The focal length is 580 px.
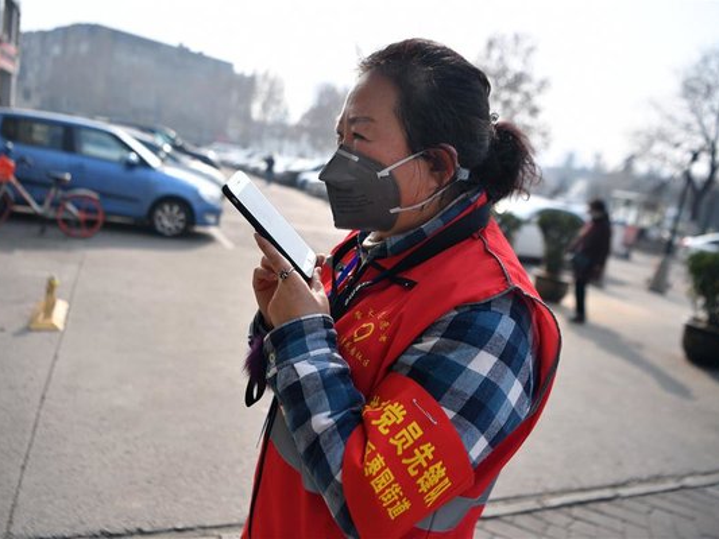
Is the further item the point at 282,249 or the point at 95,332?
the point at 95,332

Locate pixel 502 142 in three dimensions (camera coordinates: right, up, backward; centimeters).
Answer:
(38, 34, -155)

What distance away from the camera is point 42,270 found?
6376mm

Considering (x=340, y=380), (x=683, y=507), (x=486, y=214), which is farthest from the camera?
(x=683, y=507)

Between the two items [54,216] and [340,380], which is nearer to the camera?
[340,380]

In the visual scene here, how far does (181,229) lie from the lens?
374 inches

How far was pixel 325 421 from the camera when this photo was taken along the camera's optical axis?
3.61 ft

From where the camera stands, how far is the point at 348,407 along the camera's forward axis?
1127 millimetres

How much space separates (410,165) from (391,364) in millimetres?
491

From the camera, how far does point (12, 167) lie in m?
7.93

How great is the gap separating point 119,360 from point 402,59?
3.78 m

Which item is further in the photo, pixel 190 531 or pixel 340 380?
pixel 190 531

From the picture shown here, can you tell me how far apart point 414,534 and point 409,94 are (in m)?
0.96

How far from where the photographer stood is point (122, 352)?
452 cm

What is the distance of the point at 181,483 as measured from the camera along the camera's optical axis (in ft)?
10.1

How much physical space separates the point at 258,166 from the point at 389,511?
101 ft

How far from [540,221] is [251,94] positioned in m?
5.65

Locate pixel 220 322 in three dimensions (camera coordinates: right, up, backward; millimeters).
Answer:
(-1390, -533, -5774)

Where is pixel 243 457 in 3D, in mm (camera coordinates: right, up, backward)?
(-695, -1126, -3460)

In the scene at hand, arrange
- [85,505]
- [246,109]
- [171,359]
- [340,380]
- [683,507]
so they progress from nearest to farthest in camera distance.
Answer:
[340,380] → [85,505] → [683,507] → [171,359] → [246,109]

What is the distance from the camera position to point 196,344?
199 inches

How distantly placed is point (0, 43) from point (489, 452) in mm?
9915

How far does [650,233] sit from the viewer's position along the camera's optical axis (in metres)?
31.8
